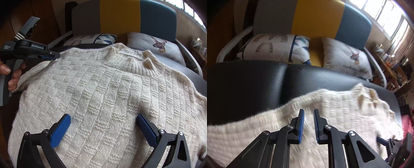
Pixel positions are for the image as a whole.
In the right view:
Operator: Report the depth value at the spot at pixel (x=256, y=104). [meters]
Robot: ~0.142 m
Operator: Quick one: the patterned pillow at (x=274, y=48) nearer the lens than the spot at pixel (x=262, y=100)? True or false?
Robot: false
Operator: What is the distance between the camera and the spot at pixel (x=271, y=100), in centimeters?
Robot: ~15.4 cm
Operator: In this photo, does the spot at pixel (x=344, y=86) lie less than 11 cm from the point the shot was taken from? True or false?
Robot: false
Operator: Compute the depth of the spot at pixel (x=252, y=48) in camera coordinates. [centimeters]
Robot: ~34.1 cm
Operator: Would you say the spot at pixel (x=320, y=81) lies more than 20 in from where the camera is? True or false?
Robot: false
